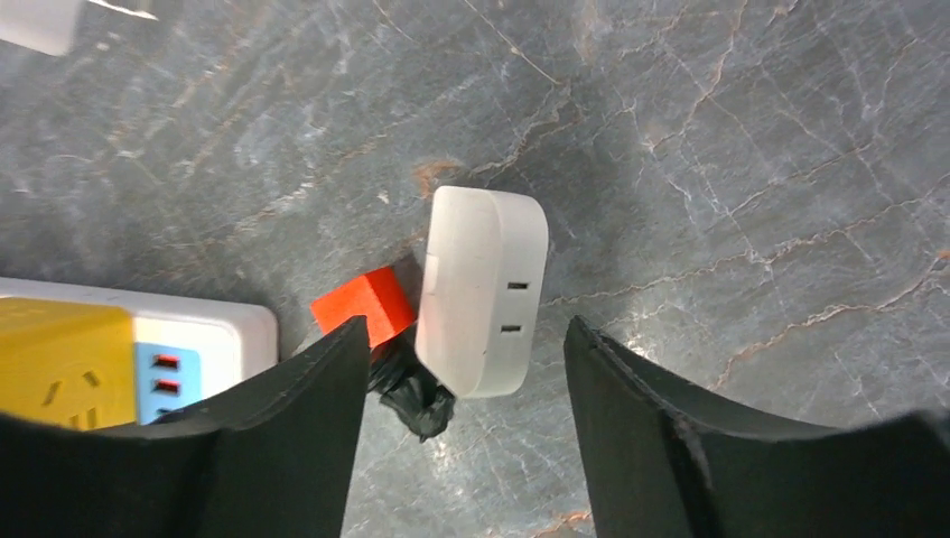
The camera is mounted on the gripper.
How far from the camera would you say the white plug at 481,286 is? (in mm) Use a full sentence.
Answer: The distance between the lens and the white plug at 481,286 is 142mm.
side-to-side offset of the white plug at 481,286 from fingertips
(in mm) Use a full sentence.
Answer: The lateral move that lines the hand up with the white plug at 481,286 is 4mm to the right.
